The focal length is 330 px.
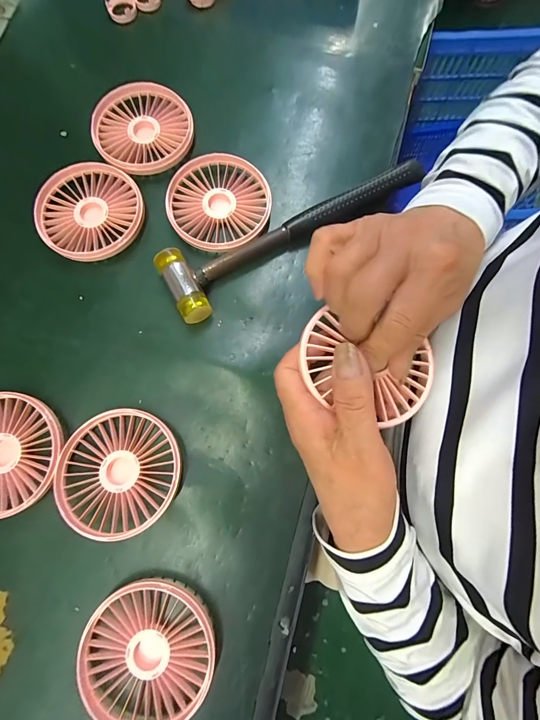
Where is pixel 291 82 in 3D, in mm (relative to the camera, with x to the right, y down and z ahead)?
(21, -268, 323)

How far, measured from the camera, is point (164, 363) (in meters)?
0.272

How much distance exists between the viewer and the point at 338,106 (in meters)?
0.320

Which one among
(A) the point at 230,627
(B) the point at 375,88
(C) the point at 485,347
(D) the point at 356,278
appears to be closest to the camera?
(D) the point at 356,278

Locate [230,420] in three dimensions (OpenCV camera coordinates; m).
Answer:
(-0.032, 0.048, 0.266)

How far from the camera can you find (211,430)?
0.265 metres

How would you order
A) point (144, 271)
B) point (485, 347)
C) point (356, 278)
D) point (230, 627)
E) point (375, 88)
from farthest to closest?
point (375, 88) > point (144, 271) > point (230, 627) > point (485, 347) > point (356, 278)

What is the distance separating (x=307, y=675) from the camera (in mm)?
838

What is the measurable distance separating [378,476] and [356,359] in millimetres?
61

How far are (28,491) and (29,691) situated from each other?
5.22 inches

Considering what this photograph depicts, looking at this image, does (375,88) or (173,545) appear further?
(375,88)

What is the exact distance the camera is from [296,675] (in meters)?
0.839

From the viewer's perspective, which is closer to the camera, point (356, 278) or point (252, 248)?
point (356, 278)

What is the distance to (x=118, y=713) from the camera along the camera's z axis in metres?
0.222

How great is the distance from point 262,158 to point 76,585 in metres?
0.379

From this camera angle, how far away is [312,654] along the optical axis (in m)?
0.852

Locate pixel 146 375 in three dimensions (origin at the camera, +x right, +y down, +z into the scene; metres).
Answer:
(-0.099, 0.013, 0.270)

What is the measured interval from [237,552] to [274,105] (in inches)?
15.44

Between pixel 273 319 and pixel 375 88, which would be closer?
pixel 273 319

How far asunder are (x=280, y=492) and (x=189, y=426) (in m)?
0.088

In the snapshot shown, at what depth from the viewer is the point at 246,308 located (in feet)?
0.927

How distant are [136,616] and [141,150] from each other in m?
0.375

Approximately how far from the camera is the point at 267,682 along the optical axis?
231 mm
